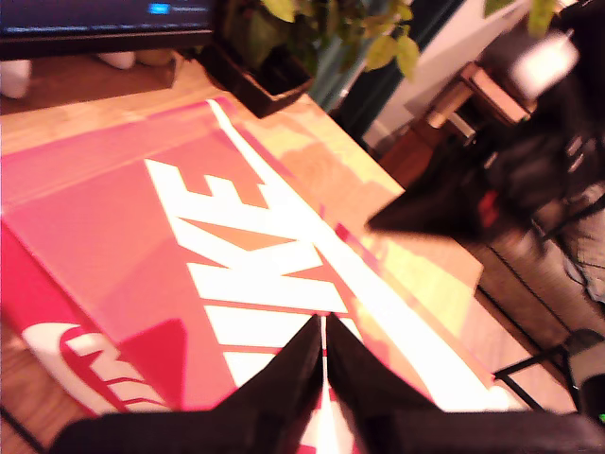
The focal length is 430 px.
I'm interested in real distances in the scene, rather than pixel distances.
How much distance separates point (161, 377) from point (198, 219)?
11.1 centimetres

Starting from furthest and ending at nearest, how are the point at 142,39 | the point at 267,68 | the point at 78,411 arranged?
the point at 267,68
the point at 142,39
the point at 78,411

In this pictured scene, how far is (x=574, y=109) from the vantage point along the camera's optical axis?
0.275 meters

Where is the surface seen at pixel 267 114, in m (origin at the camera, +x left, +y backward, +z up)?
(0.063, -0.593, 0.168)

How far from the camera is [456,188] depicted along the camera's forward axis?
29.2 centimetres

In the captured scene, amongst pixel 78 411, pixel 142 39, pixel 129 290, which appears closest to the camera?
pixel 129 290

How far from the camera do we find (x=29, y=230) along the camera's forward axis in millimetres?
230

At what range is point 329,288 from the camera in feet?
1.071

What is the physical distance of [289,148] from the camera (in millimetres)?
583

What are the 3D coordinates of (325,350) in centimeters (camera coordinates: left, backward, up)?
(-0.3, -11.5, -3.1)

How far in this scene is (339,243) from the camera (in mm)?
361

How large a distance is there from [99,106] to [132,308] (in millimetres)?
299

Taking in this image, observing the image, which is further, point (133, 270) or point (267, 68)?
point (267, 68)

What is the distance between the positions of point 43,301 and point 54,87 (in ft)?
0.917

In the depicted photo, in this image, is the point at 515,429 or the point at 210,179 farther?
the point at 210,179

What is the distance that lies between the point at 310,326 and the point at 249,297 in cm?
17.1

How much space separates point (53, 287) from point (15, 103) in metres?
0.259

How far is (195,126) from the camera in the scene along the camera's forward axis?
344 millimetres

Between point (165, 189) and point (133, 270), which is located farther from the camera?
point (165, 189)

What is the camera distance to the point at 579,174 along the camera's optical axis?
282mm

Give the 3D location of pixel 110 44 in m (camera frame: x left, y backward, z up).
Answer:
(0.159, -0.338, 0.150)

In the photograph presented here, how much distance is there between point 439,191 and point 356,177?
33.8 cm

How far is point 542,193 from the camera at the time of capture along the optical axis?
286 millimetres
